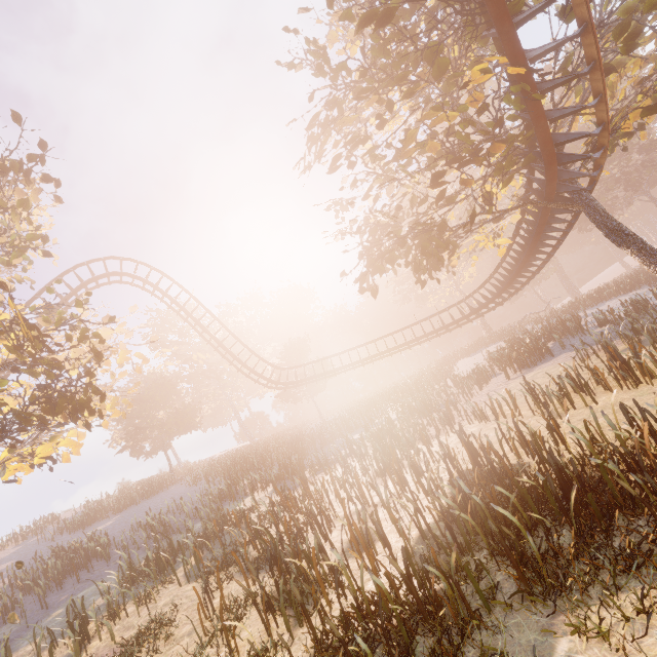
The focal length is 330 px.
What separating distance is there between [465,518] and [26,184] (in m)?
15.9

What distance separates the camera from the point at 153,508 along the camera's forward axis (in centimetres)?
2498

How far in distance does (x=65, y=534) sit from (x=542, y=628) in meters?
38.7

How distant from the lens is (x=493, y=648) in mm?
4039

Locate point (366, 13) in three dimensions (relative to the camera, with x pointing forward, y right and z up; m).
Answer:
(7.32, 0.86, 7.02)

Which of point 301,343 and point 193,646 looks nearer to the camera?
point 193,646

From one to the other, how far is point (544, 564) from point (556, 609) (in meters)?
0.58

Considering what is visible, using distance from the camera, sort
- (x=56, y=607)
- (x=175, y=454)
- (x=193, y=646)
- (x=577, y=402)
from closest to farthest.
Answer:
1. (x=193, y=646)
2. (x=577, y=402)
3. (x=56, y=607)
4. (x=175, y=454)

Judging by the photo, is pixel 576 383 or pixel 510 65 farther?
pixel 576 383

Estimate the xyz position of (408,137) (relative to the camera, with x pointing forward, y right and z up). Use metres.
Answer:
(9.64, 2.33, 5.62)

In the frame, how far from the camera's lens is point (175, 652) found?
7273 mm

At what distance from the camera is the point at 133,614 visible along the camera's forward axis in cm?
1005

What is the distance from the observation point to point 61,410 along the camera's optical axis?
8.85 m

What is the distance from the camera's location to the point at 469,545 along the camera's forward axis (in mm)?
5523

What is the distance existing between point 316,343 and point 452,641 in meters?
68.8

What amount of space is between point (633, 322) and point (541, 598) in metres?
14.5

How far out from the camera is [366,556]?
680 cm

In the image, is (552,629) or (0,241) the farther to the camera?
(0,241)

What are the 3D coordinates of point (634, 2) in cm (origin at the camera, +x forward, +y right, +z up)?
(912, 851, 905)

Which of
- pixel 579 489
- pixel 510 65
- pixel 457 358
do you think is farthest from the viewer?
pixel 457 358

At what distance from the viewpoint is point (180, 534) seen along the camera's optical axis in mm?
15898

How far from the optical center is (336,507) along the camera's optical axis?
11266mm

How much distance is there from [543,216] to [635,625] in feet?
44.9
